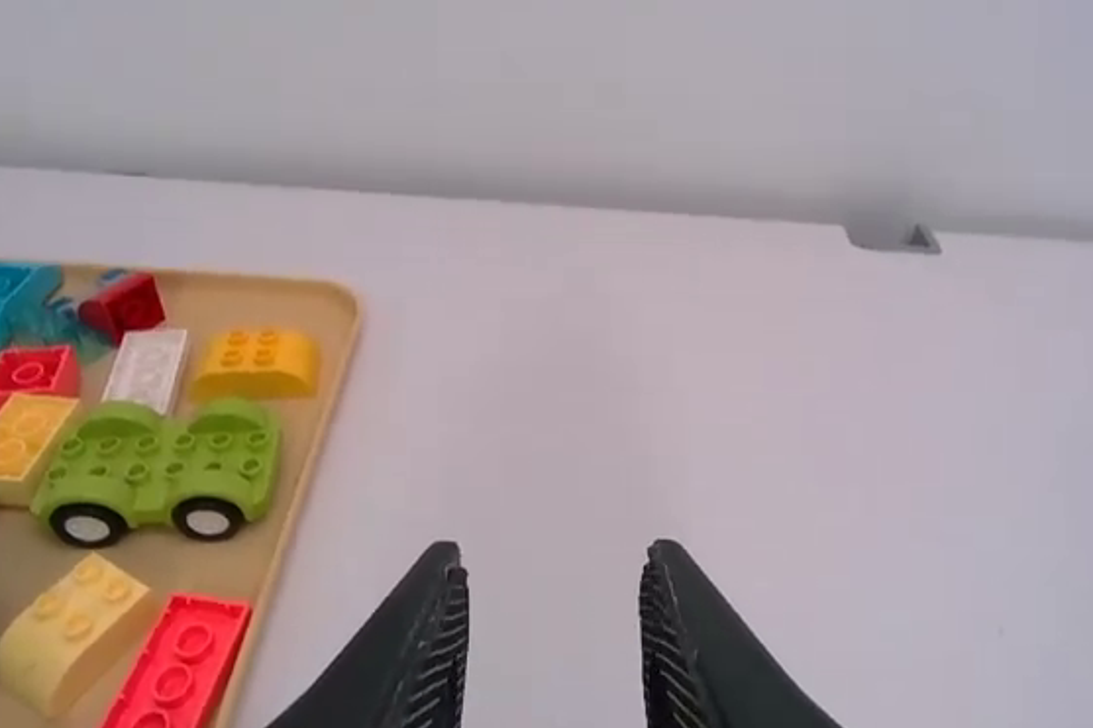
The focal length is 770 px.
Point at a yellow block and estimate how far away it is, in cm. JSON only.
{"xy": [258, 362], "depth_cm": 39.0}
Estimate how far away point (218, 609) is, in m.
0.296
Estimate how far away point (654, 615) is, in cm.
8.7
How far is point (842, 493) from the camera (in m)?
0.377
